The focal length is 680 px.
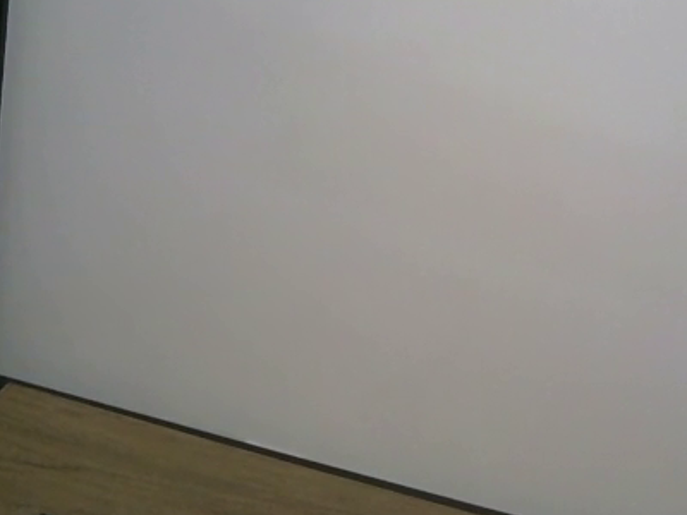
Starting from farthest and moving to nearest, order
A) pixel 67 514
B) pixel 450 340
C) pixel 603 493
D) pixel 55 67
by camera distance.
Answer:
pixel 603 493 > pixel 450 340 > pixel 55 67 > pixel 67 514

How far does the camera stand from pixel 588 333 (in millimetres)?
645

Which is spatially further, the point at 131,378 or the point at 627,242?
the point at 131,378

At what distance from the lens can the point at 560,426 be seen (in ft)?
2.24

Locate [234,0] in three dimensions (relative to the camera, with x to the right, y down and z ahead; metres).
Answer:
(-0.088, -0.209, 0.571)

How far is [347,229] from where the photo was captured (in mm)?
628

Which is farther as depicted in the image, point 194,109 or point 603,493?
point 603,493

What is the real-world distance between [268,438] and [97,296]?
0.23 metres

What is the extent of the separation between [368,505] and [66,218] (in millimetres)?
400

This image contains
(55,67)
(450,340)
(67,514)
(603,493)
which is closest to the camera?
(67,514)

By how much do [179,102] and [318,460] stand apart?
390mm

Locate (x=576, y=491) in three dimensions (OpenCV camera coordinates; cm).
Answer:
(25.5, 25.7, 70.7)

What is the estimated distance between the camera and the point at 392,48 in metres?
0.57

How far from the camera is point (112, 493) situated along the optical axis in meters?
0.58

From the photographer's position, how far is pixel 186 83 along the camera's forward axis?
0.60 meters

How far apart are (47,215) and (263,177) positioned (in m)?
0.21

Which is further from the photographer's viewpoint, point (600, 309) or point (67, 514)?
point (600, 309)

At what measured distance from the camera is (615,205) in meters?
0.60

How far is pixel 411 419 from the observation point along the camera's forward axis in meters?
0.69

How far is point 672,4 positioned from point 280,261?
39.9cm

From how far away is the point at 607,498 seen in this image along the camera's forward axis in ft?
2.32

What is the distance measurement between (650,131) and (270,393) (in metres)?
0.44

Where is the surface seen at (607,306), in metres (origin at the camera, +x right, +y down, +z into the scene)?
(0.254, 0.047, 0.634)
